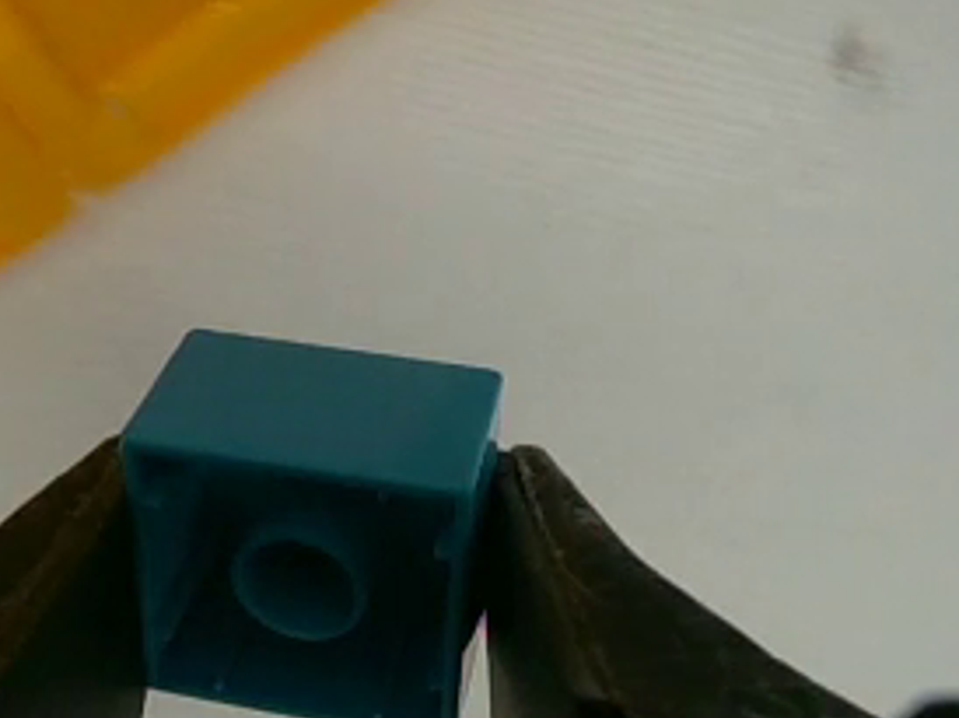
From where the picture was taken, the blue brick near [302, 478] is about 12 cm away.
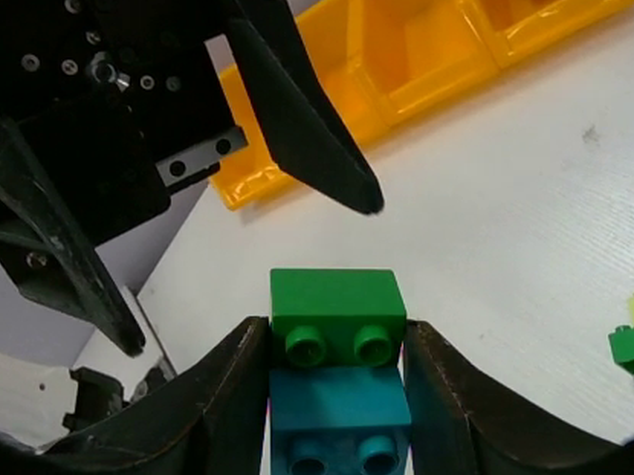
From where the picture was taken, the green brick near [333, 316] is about 14 cm away.
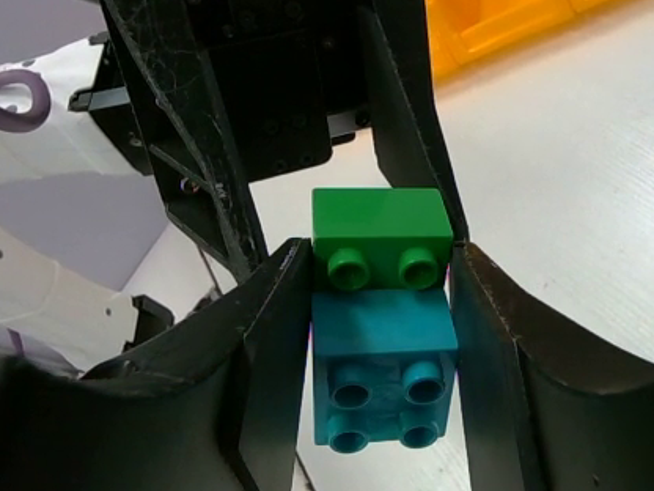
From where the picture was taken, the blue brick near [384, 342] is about 13 cm away.
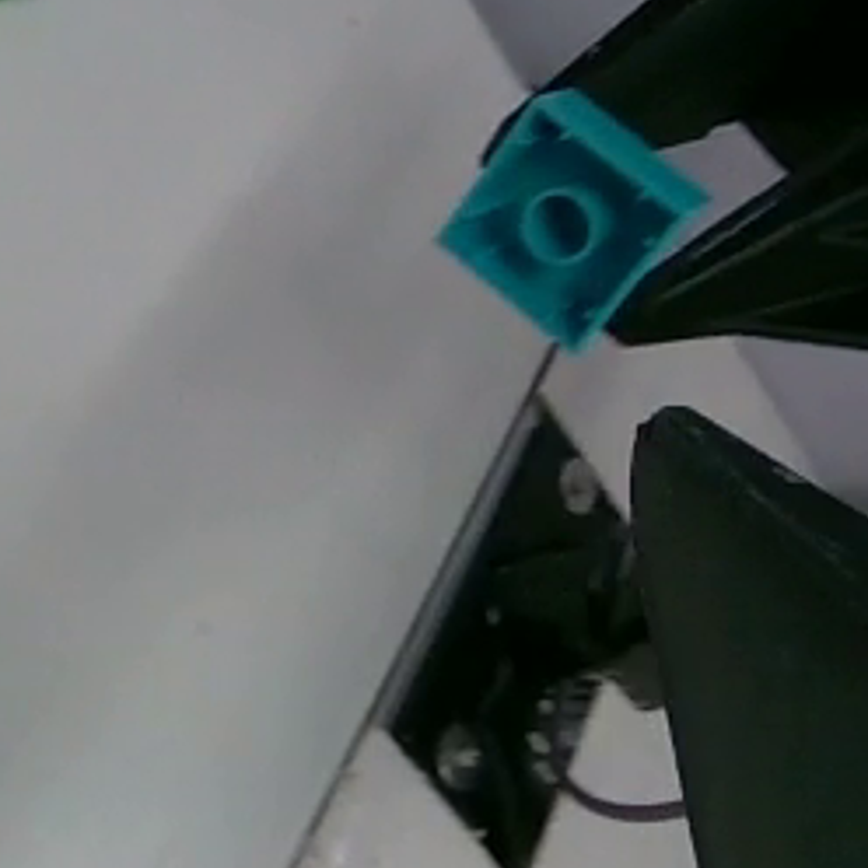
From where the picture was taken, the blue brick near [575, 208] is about 23 cm away.
